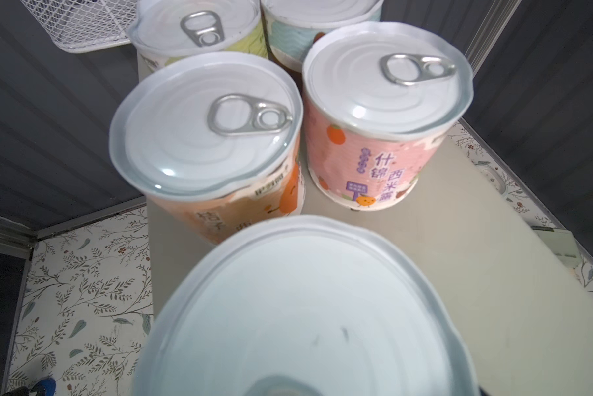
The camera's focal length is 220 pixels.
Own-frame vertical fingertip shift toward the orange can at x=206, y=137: Up.
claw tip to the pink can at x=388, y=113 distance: 90 millimeters.
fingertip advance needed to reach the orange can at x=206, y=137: 27 millimeters.
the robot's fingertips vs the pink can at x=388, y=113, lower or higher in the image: Lower.
